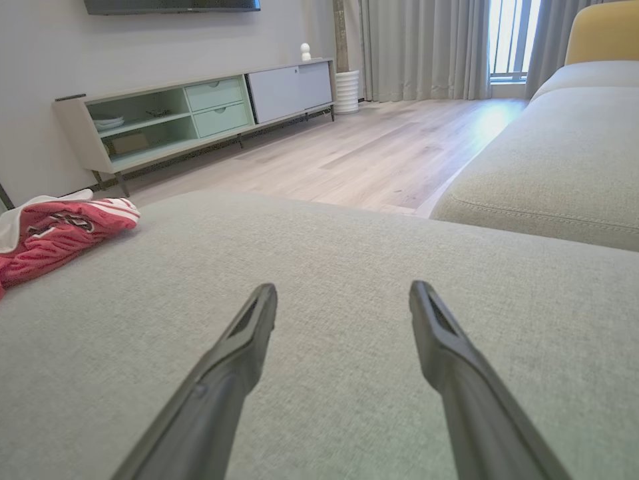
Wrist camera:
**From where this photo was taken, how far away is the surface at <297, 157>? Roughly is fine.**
2.1m

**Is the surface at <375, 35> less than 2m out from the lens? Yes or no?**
no

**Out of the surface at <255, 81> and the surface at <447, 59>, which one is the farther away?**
the surface at <447, 59>

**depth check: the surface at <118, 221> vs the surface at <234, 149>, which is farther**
the surface at <234, 149>

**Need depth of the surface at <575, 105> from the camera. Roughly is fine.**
0.8m

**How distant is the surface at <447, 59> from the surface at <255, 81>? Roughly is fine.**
2.1m

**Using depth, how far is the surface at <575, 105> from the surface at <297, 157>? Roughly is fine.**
1.5m

